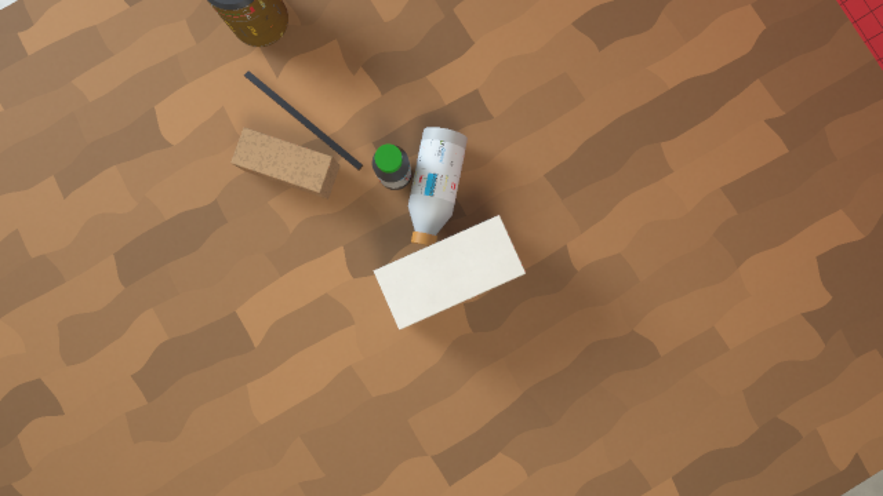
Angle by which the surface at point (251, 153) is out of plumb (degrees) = 90 degrees
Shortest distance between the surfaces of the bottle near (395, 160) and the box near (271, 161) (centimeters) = 4.8 centimeters
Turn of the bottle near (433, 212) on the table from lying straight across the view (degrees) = 79 degrees
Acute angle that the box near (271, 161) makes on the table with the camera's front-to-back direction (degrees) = 71 degrees
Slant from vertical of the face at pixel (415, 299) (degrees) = 90 degrees
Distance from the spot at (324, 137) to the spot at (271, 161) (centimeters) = 8.1 centimeters
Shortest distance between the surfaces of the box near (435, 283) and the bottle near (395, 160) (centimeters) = 8.7 centimeters
